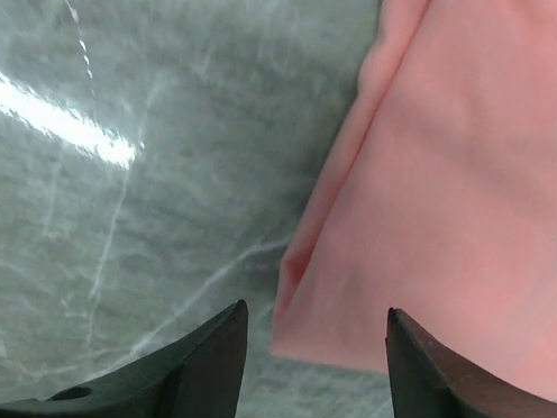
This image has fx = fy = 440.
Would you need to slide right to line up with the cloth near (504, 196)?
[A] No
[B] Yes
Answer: [B] Yes
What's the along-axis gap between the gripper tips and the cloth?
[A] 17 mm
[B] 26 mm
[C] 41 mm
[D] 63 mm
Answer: [D] 63 mm
